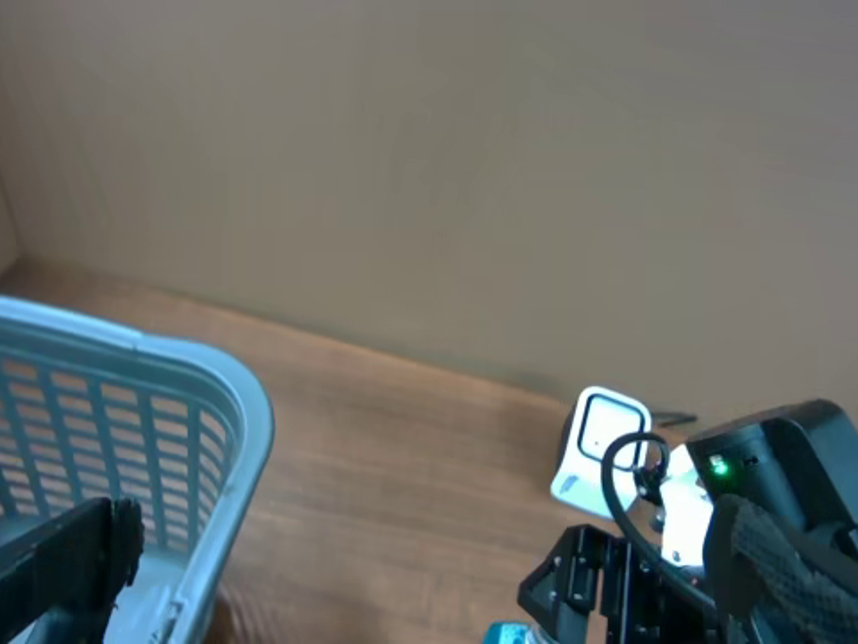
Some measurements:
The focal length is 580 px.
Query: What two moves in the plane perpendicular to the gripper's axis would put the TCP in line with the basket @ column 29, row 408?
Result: Go 28.4 centimeters left and 16.9 centimeters down.
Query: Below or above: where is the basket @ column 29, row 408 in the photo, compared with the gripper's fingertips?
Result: The basket @ column 29, row 408 appears above the gripper's fingertips in the photo.
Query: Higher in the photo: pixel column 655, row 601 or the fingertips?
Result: The fingertips are higher in the photo.
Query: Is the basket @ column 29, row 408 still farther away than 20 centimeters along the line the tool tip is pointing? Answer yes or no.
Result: Yes.
